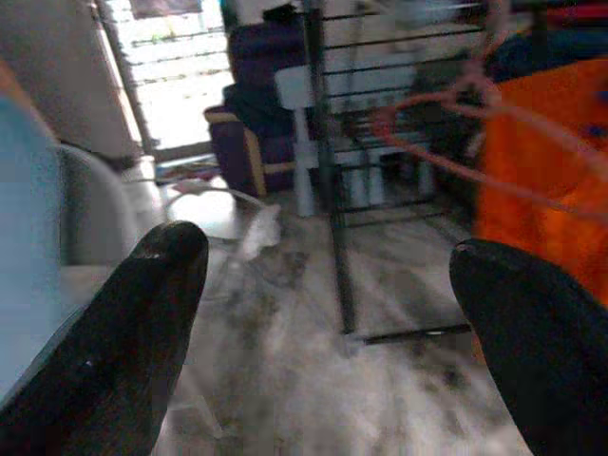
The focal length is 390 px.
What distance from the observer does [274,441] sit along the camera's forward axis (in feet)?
2.794

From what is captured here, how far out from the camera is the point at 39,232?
1.549ft

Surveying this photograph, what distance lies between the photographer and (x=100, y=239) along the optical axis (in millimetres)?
528

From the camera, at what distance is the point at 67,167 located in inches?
20.89

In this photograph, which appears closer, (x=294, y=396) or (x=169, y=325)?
(x=169, y=325)

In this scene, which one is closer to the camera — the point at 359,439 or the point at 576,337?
the point at 576,337

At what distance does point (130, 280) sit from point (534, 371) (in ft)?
0.247

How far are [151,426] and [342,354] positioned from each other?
3.337ft

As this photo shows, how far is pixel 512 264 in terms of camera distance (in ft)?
0.259

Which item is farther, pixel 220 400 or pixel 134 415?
pixel 220 400

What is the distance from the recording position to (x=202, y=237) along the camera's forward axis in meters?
0.097

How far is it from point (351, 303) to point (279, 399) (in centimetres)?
29.4

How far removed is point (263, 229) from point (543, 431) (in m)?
1.233

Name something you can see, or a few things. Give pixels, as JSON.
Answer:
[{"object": "thin pink hanger", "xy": [446, 104]}]

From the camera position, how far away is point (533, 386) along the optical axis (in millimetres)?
71

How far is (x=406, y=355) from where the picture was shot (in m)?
1.011

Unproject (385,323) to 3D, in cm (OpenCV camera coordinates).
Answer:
(22.4, 27.6, 111.2)

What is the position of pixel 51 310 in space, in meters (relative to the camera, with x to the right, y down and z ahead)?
(-0.324, 0.104, 0.485)
